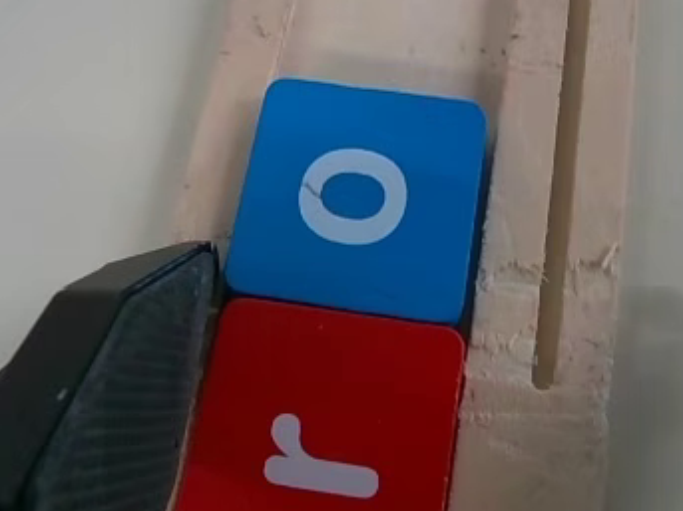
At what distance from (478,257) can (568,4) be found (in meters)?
0.042

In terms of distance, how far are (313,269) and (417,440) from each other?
2.5 centimetres

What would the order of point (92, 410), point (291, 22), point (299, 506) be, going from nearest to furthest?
1. point (92, 410)
2. point (299, 506)
3. point (291, 22)

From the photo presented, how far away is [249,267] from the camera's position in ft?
0.331

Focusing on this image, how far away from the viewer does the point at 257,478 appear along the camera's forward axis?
0.094m

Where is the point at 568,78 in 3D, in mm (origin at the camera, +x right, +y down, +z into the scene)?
(33, -25, 109)

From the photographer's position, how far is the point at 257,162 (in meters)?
0.104

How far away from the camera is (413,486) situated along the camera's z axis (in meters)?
0.091

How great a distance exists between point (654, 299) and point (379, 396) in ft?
0.149

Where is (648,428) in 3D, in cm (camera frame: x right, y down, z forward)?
(4.3, 2.4, 10.6)

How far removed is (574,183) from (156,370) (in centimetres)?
5.9

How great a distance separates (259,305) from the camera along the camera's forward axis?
10.0 cm

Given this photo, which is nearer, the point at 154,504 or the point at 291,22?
the point at 154,504

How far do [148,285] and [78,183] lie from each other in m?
0.052

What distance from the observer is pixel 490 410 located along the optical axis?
0.096 m

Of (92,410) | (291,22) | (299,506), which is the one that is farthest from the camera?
(291,22)

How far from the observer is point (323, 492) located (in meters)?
0.093

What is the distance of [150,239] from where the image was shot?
0.124 meters

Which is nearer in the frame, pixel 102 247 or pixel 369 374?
pixel 369 374

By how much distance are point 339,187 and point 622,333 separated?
0.046 metres

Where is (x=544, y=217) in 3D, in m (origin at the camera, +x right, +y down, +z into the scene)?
(0.027, -0.005, 0.103)

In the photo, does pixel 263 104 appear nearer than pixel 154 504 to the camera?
No

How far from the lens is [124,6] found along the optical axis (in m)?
0.135
